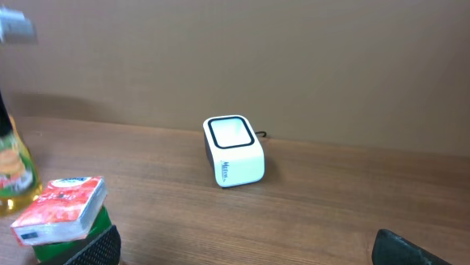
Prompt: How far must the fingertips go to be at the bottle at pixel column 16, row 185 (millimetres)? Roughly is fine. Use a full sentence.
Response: The distance separating the bottle at pixel column 16, row 185 from the fingertips is 320 millimetres.

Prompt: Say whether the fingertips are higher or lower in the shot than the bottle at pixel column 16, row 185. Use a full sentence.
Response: In the shot, the fingertips appear lower than the bottle at pixel column 16, row 185.

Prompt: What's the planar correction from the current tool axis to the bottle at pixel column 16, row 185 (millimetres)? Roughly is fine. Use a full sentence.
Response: To line the gripper up with the bottle at pixel column 16, row 185 in its own frame, it should move 256 millimetres to the left and 89 millimetres down.

